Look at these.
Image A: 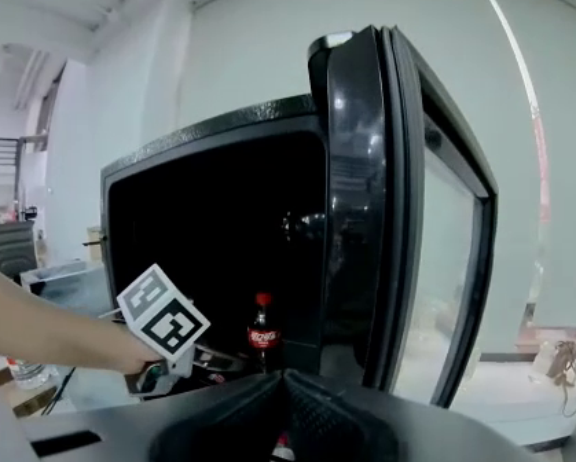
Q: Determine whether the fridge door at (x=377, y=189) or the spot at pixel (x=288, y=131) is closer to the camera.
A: the fridge door at (x=377, y=189)
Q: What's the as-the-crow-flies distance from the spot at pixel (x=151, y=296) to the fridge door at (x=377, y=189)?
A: 230mm
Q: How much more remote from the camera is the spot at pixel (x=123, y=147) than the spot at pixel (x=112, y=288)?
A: That's about 666mm.
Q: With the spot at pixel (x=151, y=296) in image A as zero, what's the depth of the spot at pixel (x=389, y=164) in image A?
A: Close to -110mm.
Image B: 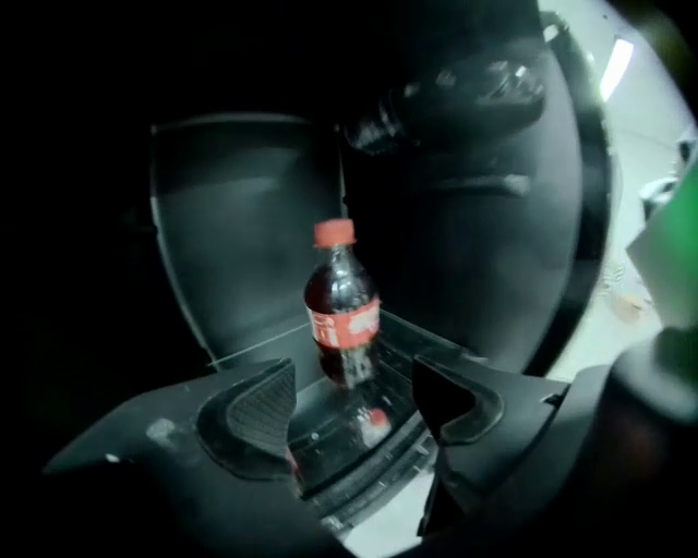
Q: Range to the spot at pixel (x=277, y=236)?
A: It's about 515mm away.
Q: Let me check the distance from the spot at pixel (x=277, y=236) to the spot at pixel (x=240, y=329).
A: Roughly 361mm in a straight line.
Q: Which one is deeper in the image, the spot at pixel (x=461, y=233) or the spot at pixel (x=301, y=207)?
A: That would be the spot at pixel (x=301, y=207).
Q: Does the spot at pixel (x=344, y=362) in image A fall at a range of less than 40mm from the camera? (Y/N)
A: N
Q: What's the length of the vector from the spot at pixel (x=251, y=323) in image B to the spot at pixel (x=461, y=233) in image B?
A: roughly 710mm
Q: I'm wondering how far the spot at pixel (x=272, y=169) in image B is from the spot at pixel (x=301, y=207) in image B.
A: Just about 159mm.
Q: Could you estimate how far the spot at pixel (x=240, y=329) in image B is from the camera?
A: That's 514mm.
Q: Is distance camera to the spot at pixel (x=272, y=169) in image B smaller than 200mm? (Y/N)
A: N
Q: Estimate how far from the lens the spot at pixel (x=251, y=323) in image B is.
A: Maybe 534mm.
